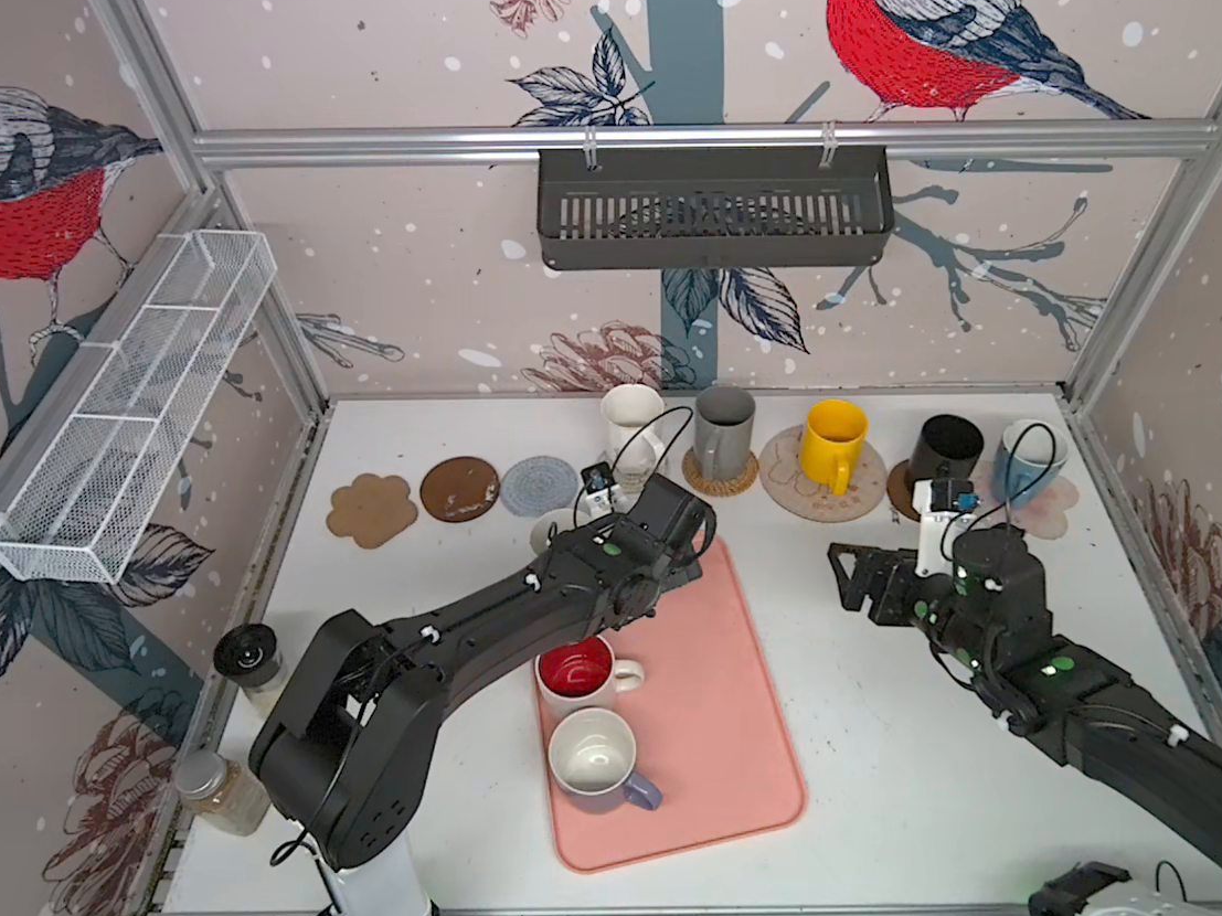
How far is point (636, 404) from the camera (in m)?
1.081
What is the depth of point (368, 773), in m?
0.459
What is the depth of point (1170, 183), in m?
1.001
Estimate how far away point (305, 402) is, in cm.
124.2
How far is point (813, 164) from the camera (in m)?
0.948
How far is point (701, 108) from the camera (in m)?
0.962
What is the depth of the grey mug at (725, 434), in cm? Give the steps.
Actual size ~ 14.1 cm
Edges: (725, 382), (725, 486)
Size in pixels = 486 - 382 = 104 px
Focal length ~ 800 px
Depth = focal length * actual size / size in pixels = 800 * 14.1 / 104 = 108.5 cm
